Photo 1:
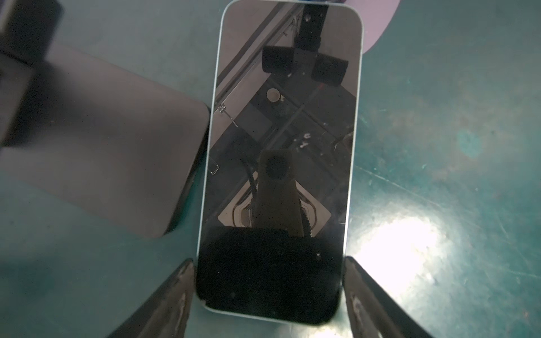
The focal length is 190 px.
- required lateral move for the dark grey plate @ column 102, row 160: left
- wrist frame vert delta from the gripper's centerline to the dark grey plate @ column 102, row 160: up by 44 mm
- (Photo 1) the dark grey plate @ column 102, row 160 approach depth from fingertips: 29 mm
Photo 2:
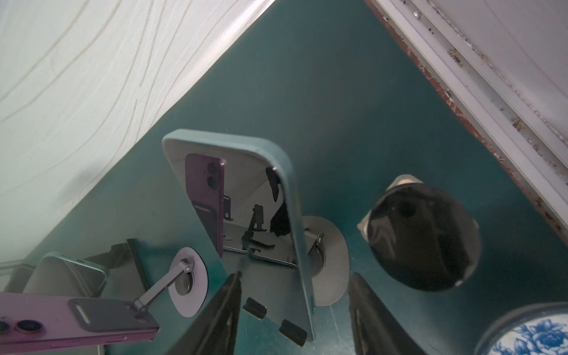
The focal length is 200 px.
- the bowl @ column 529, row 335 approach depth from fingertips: 5 mm
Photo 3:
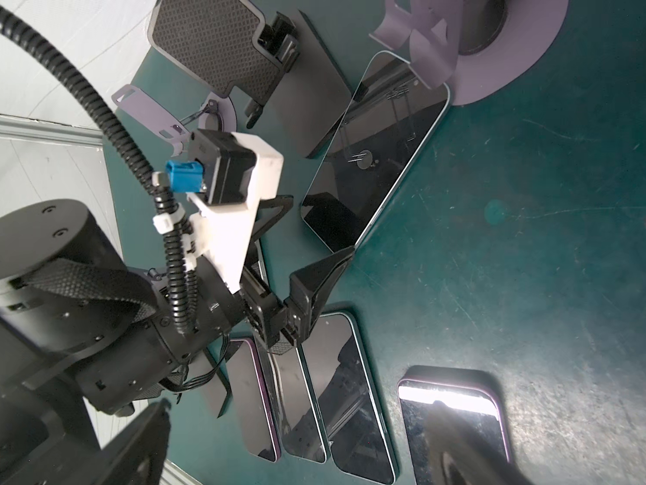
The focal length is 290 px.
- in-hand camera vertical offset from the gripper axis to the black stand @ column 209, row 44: up by 118 mm
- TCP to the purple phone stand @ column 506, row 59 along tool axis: 143 mm
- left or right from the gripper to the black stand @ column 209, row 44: left
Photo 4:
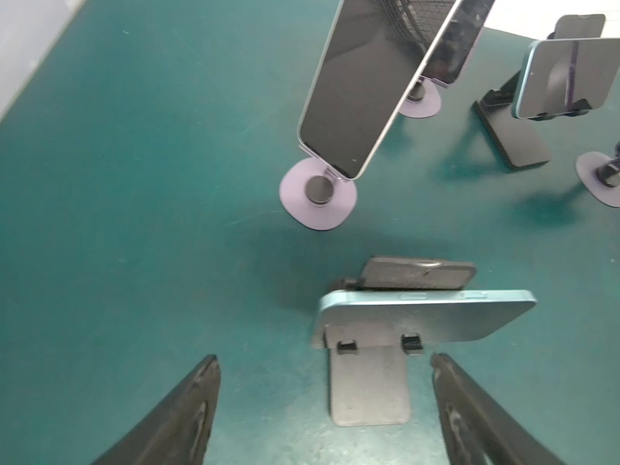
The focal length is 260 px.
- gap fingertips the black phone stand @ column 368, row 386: 164 mm
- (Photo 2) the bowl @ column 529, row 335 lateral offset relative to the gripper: right by 150 mm
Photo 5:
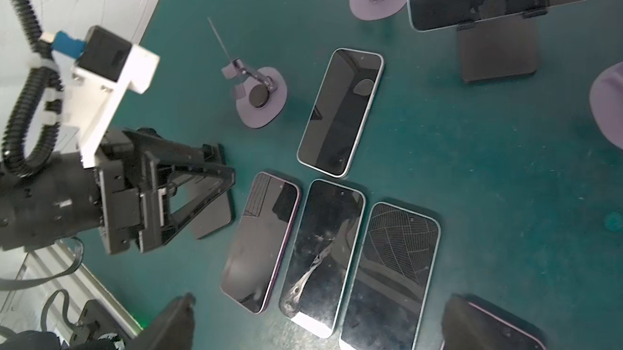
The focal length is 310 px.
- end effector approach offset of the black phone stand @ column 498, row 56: 259 mm
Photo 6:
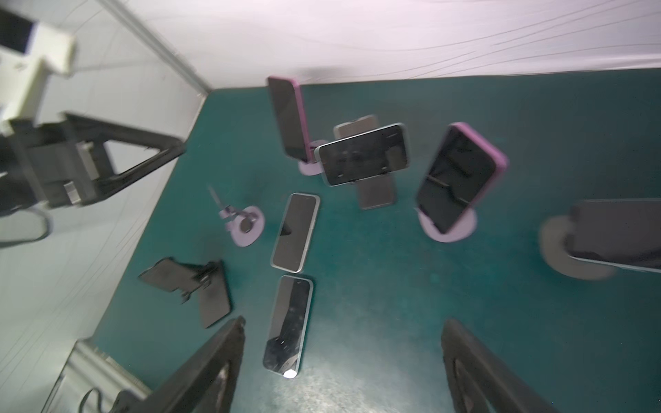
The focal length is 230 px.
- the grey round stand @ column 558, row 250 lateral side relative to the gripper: right
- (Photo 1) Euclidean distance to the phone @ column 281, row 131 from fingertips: 65 mm
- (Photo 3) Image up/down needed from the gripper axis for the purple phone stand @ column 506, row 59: up
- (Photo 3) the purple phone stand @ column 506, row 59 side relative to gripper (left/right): right
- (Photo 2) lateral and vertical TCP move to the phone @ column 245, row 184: left by 18 mm, up by 47 mm
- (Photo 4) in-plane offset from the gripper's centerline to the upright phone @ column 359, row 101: right by 29 mm, up by 76 mm
